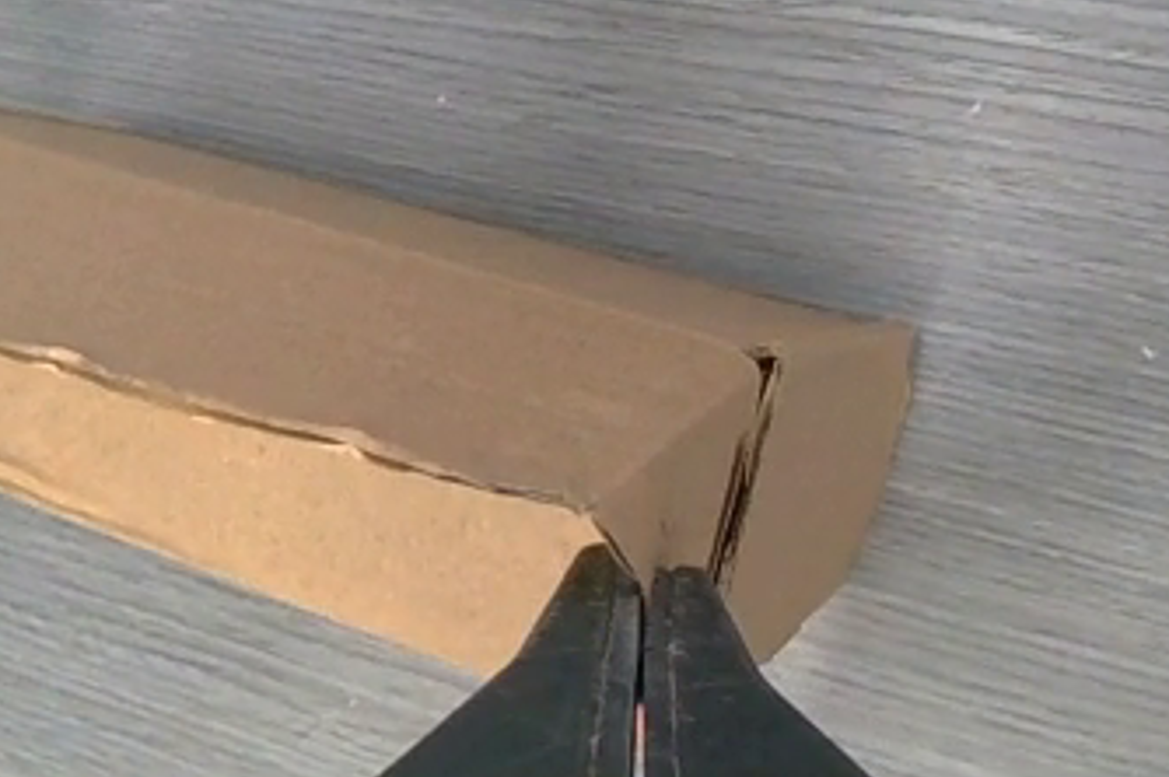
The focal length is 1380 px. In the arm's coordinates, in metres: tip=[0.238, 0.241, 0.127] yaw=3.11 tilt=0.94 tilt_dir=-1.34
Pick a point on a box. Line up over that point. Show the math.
Box: at (369, 411)
Where the gripper would land: (764, 561)
Error right in the image ≈ -0.027 m
Error up in the image ≈ 0.019 m
Image right, in the arm's axes = (cos(yaw), sin(yaw)) = (cos(3.11), sin(3.11)) = (-1.000, 0.032)
Image up, in the arm's axes = (-sin(yaw), cos(yaw)) = (-0.032, -1.000)
Move = error right × image right + error up × image up = -0.027 × (-1.000, 0.032) + 0.019 × (-0.032, -1.000) = (0.026, -0.020) m
New position = tip + move = (0.238, 0.241) + (0.026, -0.020) = (0.264, 0.221) m
Length of the move = √(0.026² + (-0.020)²) = 0.033 m
Lined up before the move (within 0.02 m)? 0.033 ≥ 0.02, so no
